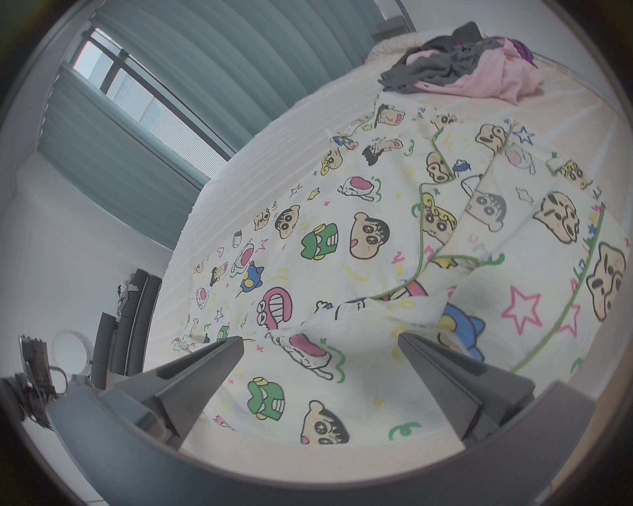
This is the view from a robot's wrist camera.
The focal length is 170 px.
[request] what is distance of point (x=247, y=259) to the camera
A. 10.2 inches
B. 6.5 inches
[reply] A
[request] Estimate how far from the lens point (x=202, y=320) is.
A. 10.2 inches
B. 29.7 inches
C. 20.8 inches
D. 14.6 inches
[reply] A
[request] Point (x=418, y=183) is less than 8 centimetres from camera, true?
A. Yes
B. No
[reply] B
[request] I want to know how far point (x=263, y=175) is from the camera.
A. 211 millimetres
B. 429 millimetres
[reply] B
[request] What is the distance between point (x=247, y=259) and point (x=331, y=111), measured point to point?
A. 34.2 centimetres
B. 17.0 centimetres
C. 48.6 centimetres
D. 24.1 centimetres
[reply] C
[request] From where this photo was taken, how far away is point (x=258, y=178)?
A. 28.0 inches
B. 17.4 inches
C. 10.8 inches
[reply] B
